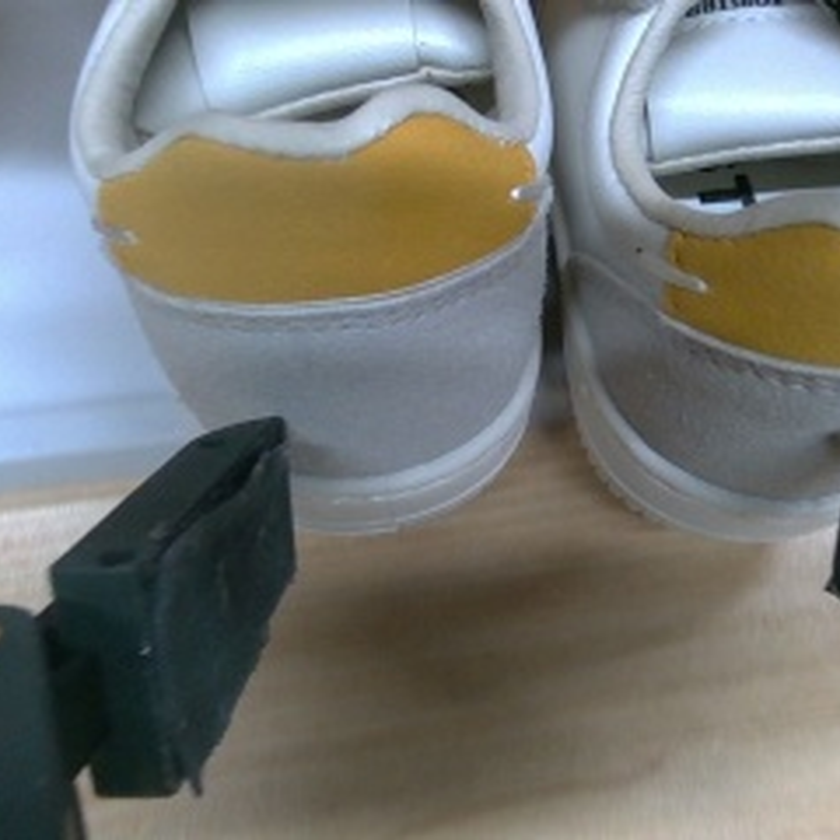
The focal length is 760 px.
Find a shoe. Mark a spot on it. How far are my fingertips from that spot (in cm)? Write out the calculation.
Where the fingertips would meet: pixel (558, 470), depth ~ 11.4 cm
Shoe: pixel (309, 134), depth ~ 6.2 cm
Forward = object depth - fingertip depth = 6.2 - 11.4 = -5.2 cm
Right of the fingertips ~ -2.5 cm
Down from the fingertips ~ -3.1 cm
Total distance = sqrt(forward**2 + right**2 + down**2) = sqrt((-5.2)**2 + (-2.5)**2 + (-3.1)**2) = 6.5 cm
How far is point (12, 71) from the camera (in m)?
0.168
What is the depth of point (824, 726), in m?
0.136
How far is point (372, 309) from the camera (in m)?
0.076
